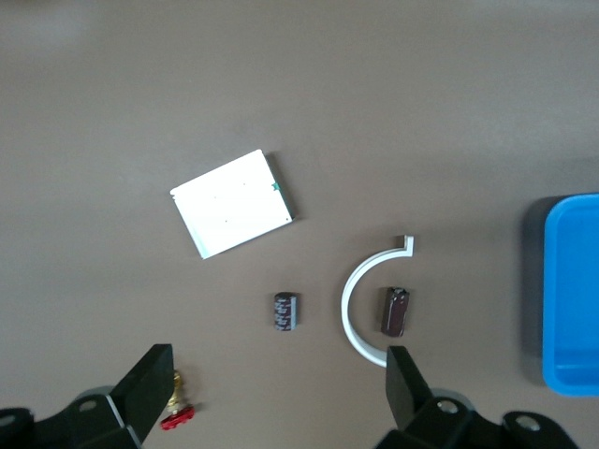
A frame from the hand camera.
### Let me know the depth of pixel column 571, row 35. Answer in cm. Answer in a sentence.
The distance between the lens and pixel column 571, row 35 is 42.9 centimeters.

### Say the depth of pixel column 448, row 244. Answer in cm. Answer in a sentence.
Pixel column 448, row 244 has a depth from the camera of 48.3 centimeters.

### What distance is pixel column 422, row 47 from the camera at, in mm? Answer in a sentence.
The camera sees pixel column 422, row 47 at a depth of 446 millimeters.

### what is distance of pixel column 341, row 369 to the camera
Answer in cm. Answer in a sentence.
The depth of pixel column 341, row 369 is 52.6 centimeters.

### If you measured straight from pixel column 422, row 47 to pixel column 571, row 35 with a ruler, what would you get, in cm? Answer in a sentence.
In the real scene, pixel column 422, row 47 and pixel column 571, row 35 are separated by 17.2 centimeters, point to point.

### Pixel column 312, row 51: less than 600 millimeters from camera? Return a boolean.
true

